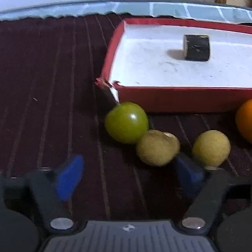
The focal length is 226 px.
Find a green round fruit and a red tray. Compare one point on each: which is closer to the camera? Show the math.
Green round fruit: pixel (126, 122), depth ≈ 16.7 cm
Red tray: pixel (220, 101), depth ≈ 18.9 cm
Comparison: 16.7 < 18.9
Answer: green round fruit
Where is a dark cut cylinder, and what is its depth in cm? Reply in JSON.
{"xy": [196, 47], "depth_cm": 27.6}
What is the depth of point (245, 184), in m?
0.082
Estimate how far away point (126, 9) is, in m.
0.517
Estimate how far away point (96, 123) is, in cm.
20.4
